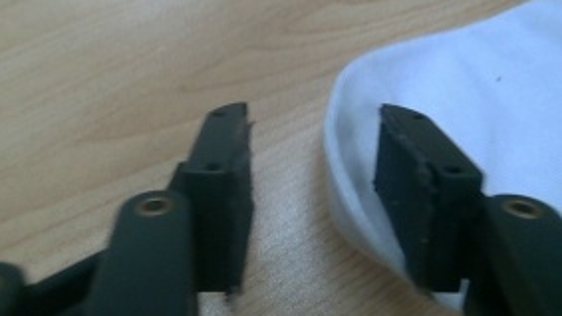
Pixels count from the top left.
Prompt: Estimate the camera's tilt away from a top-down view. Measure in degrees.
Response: 24°

